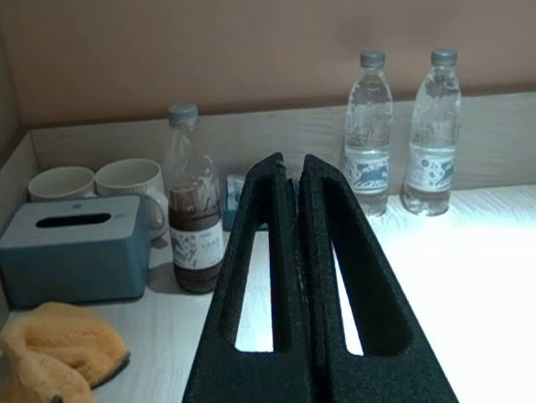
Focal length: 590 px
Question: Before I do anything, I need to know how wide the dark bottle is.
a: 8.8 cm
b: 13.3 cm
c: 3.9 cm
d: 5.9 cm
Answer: d

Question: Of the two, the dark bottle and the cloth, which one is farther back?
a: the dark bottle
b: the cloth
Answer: a

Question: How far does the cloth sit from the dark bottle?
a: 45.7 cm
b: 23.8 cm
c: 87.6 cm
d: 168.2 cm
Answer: b

